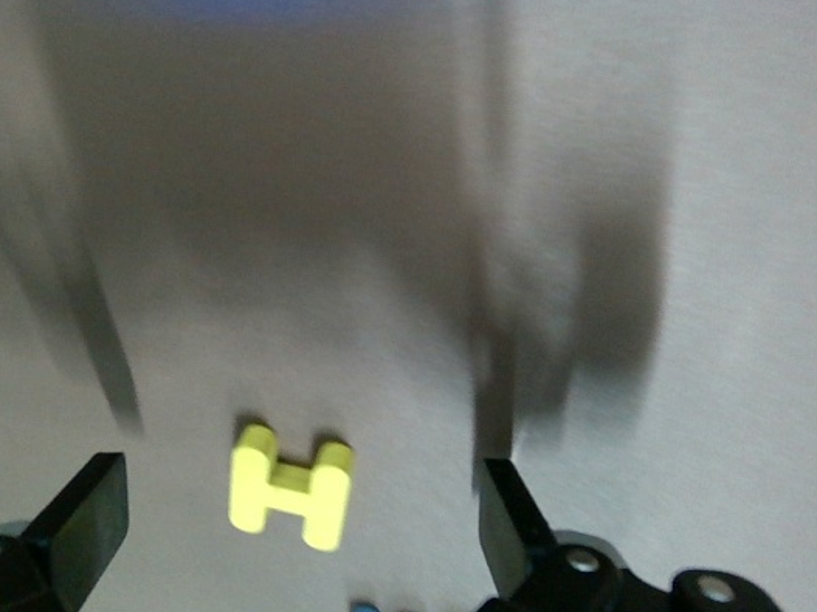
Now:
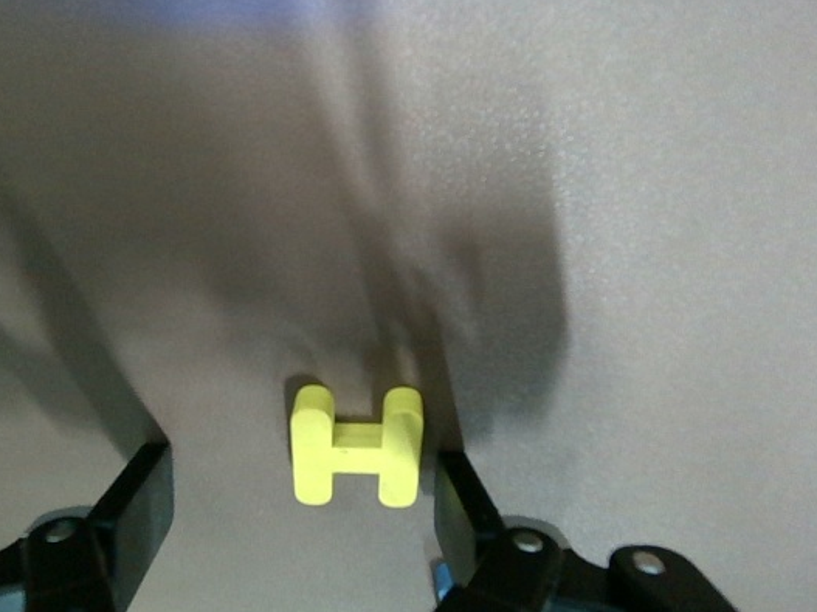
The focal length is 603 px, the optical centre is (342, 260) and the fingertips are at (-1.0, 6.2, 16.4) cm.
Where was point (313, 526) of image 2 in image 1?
[246, 550]
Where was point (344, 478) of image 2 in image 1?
[275, 514]
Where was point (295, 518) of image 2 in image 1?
[230, 541]
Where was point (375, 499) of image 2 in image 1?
[301, 538]
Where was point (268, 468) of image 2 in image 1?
[213, 490]
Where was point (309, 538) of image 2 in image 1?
[241, 560]
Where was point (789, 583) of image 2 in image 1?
out of view
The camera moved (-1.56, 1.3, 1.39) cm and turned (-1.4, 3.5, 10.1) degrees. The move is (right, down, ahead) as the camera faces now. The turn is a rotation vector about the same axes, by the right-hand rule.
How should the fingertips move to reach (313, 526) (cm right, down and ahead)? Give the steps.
In image 1: (246, 550)
Lens distortion: small
Without the rotation = (246, 550) rotated by (1.4, -3.5, -10.1) degrees = (261, 550)
Shift in x = 261 - 313 = -52 px
Pixels from centre = 261 - 342 = -81 px
Depth = (focal length × move right - pixels from centre × move ahead) / shift = (603 × (-1.56) - (-81) × 1.39) / (-52) = (-940.68 - (-112.59)) / (-52) = -828.09 / (-52) = 15.9 cm
Right of the camera = (x - centre x) × depth / focal length = (313 - 342) × 15.9 / 603 = -0.8 cm
Down from the camera = (y - centre y) × depth / focal length = (526 - 260) × 15.9 / 603 = 7.0 cm
From the fingertips = (right, down, depth) - fingertips = (-0.8, 7.0, 15.9) - (-1.0, 6.2, 16.4) = (0.2, 0.8, -0.5) cm
Between the fingers? yes
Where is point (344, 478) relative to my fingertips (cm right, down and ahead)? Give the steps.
In image 1: (275, 514)
Lens distortion: small
Without the rotation = (275, 514) rotated by (1.4, -3.5, -10.1) degrees = (283, 509)
Shift in x = 283 - 344 = -61 px
Pixels from centre = 283 - 342 = -59 px
Depth = (focal length × move right - pixels from centre × move ahead) / shift = (603 × (-1.56) - (-59) × 1.39) / (-61) = (-940.68 - (-82.01)) / (-61) = -858.67 / (-61) = 14.1 cm
Right of the camera = (x - centre x) × depth / focal length = (344 - 342) × 14.1 / 603 = 0.0 cm
Down from the camera = (y - centre y) × depth / focal length = (478 - 260) × 14.1 / 603 = 5.1 cm
From the fingertips = (right, down, depth) - fingertips = (0.0, 5.1, 14.1) - (-1.0, 6.2, 16.4) = (1.0, -1.1, -2.3) cm
Between the fingers? maybe
